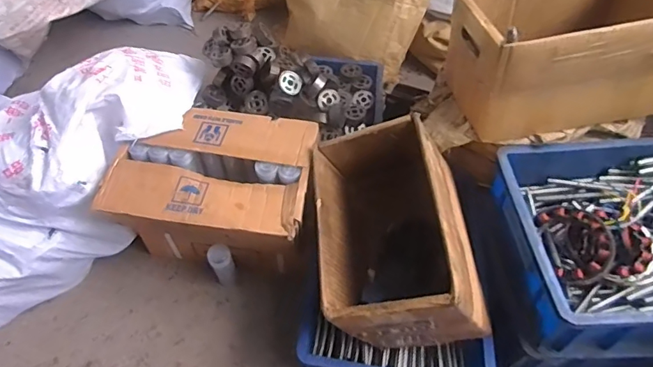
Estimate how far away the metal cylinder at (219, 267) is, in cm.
96.1
